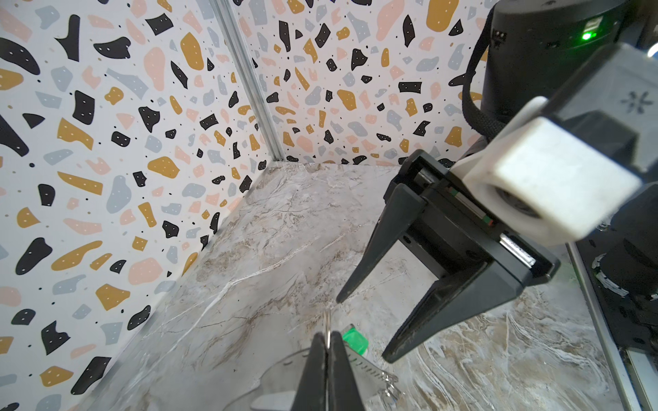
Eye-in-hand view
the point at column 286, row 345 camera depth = 15 inches
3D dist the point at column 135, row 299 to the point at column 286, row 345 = 13 inches
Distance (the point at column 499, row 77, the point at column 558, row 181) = 4 inches
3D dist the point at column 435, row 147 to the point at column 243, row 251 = 22 inches
